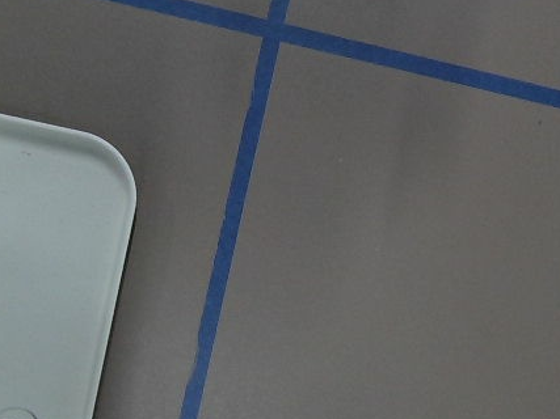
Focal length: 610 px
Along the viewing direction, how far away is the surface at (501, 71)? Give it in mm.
The depth is 359 millimetres.

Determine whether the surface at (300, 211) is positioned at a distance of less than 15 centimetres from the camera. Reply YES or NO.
NO

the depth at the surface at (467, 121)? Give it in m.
I'd estimate 0.358 metres.

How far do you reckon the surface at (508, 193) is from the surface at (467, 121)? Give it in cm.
Close to 4.9 centimetres.

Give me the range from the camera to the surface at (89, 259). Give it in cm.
Depth: 33.6 centimetres.

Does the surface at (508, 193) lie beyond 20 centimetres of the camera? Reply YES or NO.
YES

